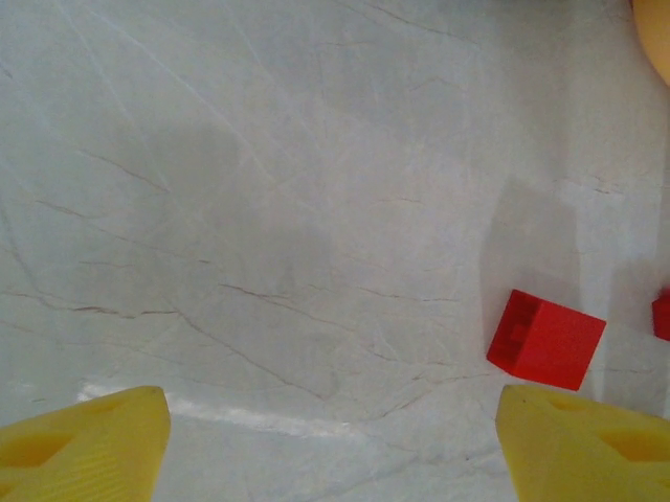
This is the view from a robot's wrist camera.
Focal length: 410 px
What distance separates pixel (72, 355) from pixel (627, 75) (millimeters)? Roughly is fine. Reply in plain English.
As the crow flies, pixel (72, 355) to pixel (627, 75) is 223 millimeters.

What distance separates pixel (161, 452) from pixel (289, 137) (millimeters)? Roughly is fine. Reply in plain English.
As the crow flies, pixel (161, 452) to pixel (289, 137) is 91 millimeters.

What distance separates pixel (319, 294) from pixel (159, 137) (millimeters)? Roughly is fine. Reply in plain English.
As the crow flies, pixel (319, 294) to pixel (159, 137) is 69 millimeters.

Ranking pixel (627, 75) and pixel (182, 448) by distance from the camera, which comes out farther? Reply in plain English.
For pixel (627, 75) versus pixel (182, 448), the deeper object is pixel (627, 75).

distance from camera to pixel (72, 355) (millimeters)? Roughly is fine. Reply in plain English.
Pixel (72, 355) lies at roughly 118 millimeters from the camera.

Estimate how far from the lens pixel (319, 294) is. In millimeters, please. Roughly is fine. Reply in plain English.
Along the camera's viewing axis, pixel (319, 294) is 139 millimeters out.

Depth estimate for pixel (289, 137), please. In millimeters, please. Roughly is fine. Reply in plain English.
Pixel (289, 137) has a depth from the camera of 126 millimeters.

